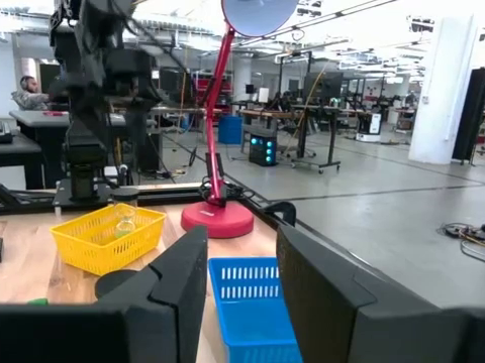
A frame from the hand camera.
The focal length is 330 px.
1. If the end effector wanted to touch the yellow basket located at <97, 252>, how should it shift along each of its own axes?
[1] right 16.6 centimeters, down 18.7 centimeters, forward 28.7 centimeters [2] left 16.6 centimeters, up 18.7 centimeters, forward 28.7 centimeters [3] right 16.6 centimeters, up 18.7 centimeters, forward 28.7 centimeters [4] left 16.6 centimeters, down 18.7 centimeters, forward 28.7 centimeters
[4]
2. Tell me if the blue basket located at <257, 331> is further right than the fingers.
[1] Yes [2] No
[1]
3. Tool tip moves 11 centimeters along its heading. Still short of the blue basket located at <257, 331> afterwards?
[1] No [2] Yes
[2]
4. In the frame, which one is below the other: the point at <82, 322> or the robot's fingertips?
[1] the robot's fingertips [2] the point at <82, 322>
[2]
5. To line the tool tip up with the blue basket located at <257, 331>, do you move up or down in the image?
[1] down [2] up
[1]
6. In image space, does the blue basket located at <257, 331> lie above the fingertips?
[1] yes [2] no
[2]
